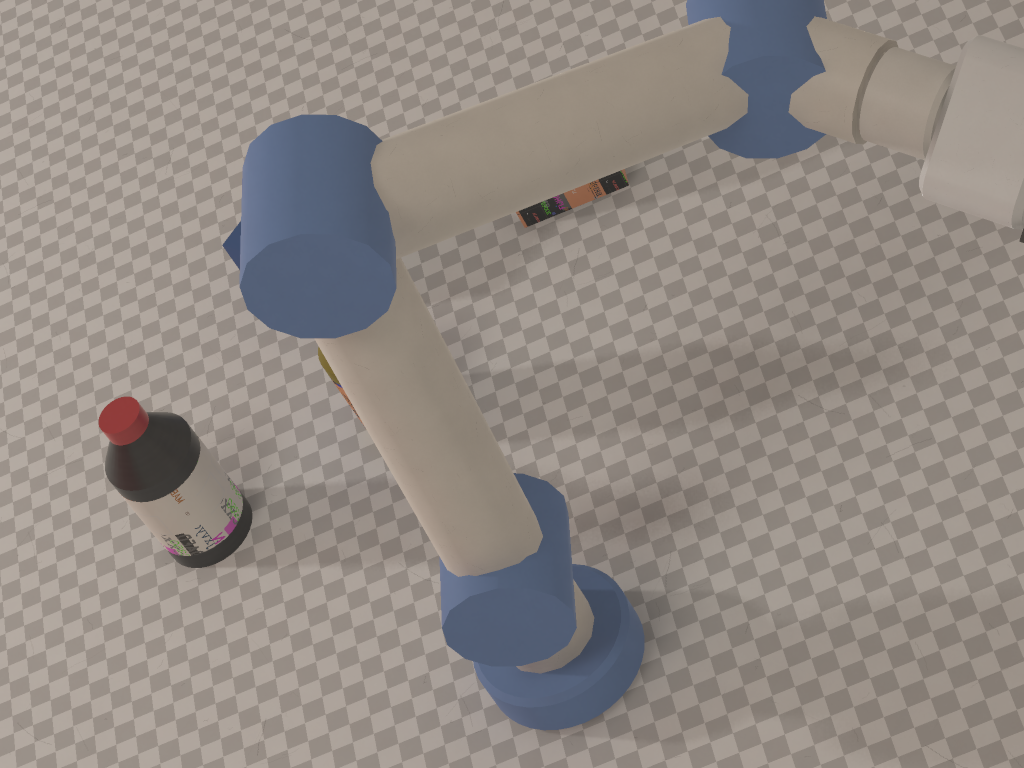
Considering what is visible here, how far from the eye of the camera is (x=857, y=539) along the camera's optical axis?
1.71 meters

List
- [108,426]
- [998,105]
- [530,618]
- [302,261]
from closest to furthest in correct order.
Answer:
[302,261], [998,105], [530,618], [108,426]

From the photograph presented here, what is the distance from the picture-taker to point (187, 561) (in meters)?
1.91

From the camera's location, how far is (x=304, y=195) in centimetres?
140.2

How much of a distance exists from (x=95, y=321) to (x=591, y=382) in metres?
0.43

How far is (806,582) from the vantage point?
170.9 cm

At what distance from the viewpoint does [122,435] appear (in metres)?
1.82

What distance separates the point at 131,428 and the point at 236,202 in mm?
345

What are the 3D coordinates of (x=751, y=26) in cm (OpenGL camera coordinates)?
(13.0, 19.4, -153.2)

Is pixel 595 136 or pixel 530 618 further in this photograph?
pixel 530 618

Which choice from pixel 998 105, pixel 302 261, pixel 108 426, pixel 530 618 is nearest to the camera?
pixel 302 261

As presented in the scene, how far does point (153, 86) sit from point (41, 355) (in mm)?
269

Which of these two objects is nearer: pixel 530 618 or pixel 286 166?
pixel 286 166

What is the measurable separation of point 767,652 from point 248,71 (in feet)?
2.48

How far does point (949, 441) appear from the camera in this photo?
173.3 cm

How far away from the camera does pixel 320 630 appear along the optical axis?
183.3cm

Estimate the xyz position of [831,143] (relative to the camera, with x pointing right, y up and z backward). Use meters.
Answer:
(0.218, 0.164, -1.926)

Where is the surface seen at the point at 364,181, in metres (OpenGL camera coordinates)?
(-0.074, 0.102, -1.421)

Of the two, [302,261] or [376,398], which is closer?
[302,261]

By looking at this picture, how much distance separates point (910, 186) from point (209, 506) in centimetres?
51.2

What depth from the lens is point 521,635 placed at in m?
1.65

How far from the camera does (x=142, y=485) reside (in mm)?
1841
